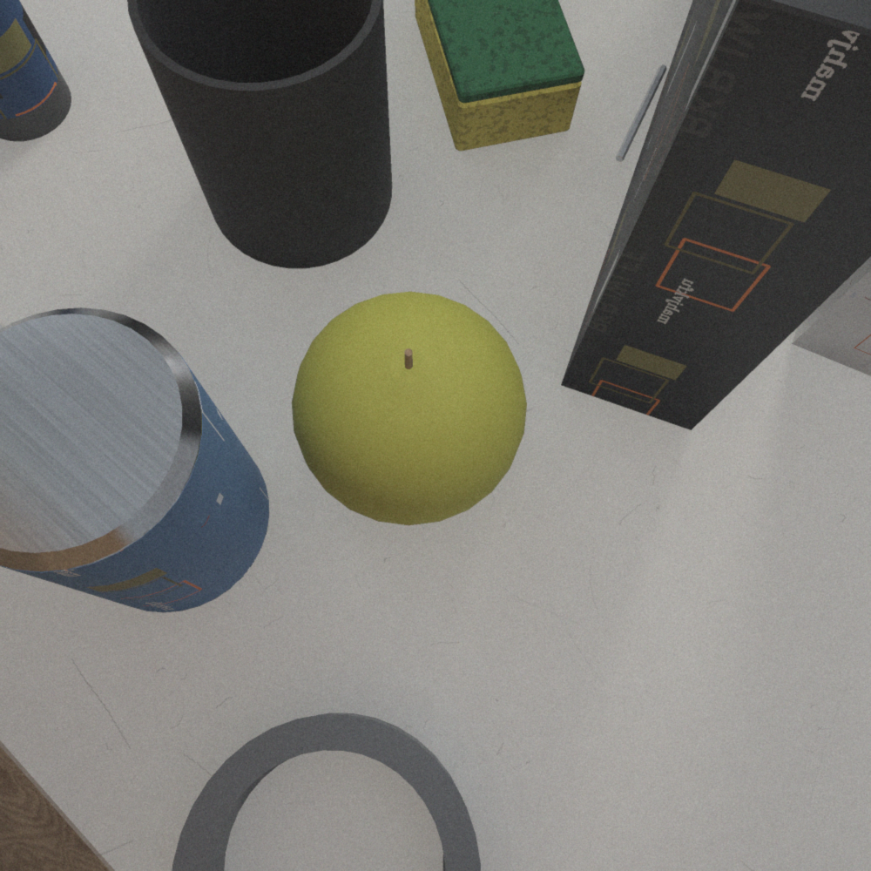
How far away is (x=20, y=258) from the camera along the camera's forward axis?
0.343 meters

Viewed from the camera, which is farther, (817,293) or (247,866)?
(247,866)

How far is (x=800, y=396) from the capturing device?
0.331 m

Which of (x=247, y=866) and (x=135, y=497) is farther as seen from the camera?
(x=247, y=866)

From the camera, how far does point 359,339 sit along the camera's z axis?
253 millimetres

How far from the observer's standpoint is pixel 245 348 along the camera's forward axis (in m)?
0.332

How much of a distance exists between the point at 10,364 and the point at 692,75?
196mm

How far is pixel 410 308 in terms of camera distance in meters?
0.259

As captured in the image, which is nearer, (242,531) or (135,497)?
(135,497)

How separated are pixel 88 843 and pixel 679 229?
0.280m

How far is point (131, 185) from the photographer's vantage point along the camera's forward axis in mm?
356

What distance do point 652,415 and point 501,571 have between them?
0.300 ft

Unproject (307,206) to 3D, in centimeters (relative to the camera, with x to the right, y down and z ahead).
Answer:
(-5.0, -8.9, 30.3)

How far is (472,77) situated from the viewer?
333 millimetres

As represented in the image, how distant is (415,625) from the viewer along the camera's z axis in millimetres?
297

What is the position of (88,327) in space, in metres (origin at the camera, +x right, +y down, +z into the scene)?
(-0.095, -0.029, 0.213)

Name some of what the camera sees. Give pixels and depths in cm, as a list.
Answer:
- can (120, 466): 20.1 cm

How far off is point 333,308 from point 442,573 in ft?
0.406
